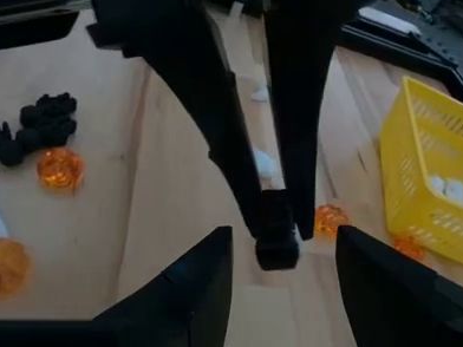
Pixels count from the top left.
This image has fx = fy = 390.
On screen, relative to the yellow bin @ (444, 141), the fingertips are lower.
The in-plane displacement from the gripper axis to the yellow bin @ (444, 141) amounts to 7.0 inches right and 1.6 inches down.
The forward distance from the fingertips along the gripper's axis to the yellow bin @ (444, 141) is 10.2 inches.
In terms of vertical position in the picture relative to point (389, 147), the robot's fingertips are further down.
